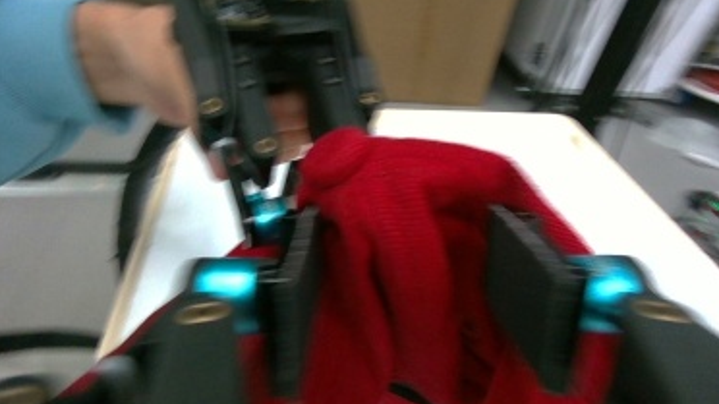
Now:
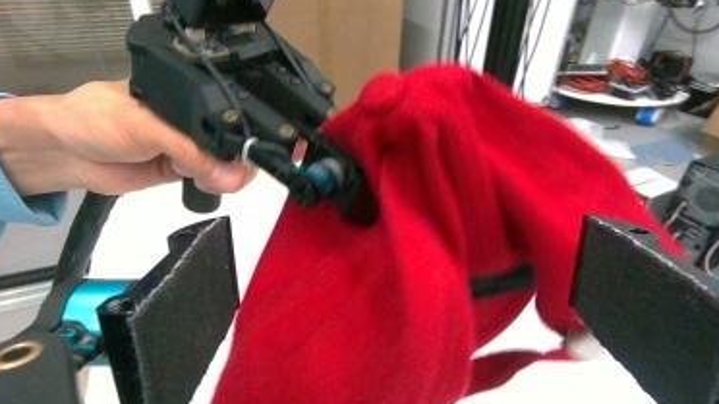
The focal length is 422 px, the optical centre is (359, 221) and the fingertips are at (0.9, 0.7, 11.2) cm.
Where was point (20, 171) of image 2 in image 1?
[96, 76]
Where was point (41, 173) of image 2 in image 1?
[111, 82]
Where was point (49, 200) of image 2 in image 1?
[122, 112]
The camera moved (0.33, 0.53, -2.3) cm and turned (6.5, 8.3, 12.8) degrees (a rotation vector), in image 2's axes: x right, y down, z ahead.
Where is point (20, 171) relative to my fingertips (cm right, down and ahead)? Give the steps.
In image 1: (96, 76)
Lens distortion: small
Corrected for the turn = (96, 76) rotated by (-6.5, -8.3, -12.8) degrees = (-13, 188)
Disparity in x = -13 - 20 = -33 px
Pixels from centre = -13 - 359 = -372 px
Depth = (focal length * move right - pixels from centre * move ahead) / disparity = (422 * 0.33 - (-372) * (-2.3)) / (-33) = (139.26 - 855.6) / (-33) = -716.34 / (-33) = 21.7 cm
Right of the camera: about -17.6 cm
Down from the camera: about -2.6 cm
Offset = (right, down, depth) - fingertips = (-17.6, -2.6, 21.7) - (0.9, 0.7, 11.2) = (-18.5, -3.3, 10.5) cm
Between the fingers? no
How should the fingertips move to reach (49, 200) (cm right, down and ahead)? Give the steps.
In image 1: (122, 112)
Lens distortion: small
Corrected for the turn = (122, 112) rotated by (-6.5, -8.3, -12.8) degrees = (24, 220)
Disparity in x = 24 - 49 = -25 px
Pixels from centre = 24 - 359 = -335 px
Depth = (focal length * move right - pixels from centre * move ahead) / disparity = (422 * 0.33 - (-335) * (-2.3)) / (-25) = (139.26 - 770.5) / (-25) = -631.24 / (-25) = 25.2 cm
Right of the camera: about -18.7 cm
Down from the camera: about -1.3 cm
Offset = (right, down, depth) - fingertips = (-18.7, -1.3, 25.2) - (0.9, 0.7, 11.2) = (-19.6, -2.0, 14.0) cm
Between the fingers? no
